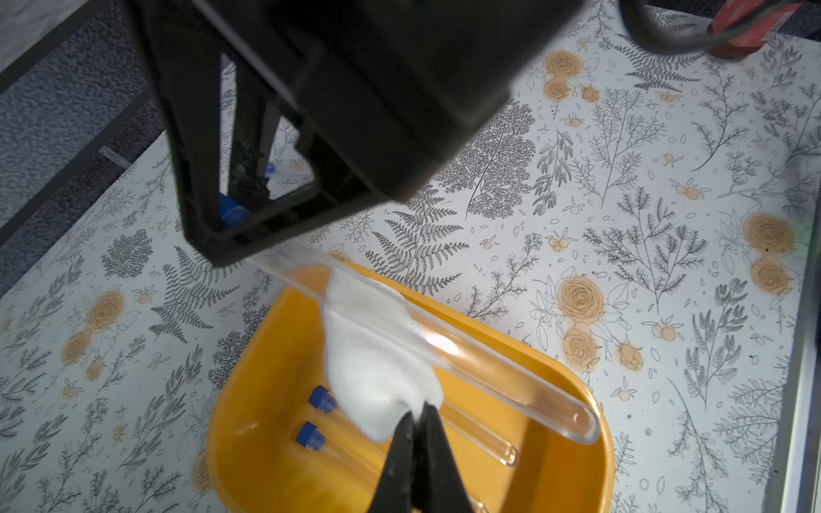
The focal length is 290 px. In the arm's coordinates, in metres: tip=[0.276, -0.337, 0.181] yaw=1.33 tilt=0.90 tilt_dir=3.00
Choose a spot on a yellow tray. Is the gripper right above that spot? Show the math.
Yellow tray: at (266, 474)
Going straight down, the gripper lands at: (438, 403)
Offset right in the image ≈ -0.123 m
Offset up in the image ≈ -0.043 m
Image right, in the arm's axes = (cos(yaw), sin(yaw)) = (cos(1.33), sin(1.33)) = (0.238, 0.971)
Image up, in the arm's axes = (-sin(yaw), cos(yaw)) = (-0.971, 0.238)
Move = offset right · image right + offset up · image up = -0.123 · (0.238, 0.971) + (-0.043) · (-0.971, 0.238) = (0.012, -0.130) m
Target = tip + move = (0.276, -0.337) + (0.012, -0.130) = (0.288, -0.467) m
Distance to move = √(0.012² + (-0.130)²) = 0.131 m
Lined up (within 0.02 m)? 0.131 ≥ 0.02, so no
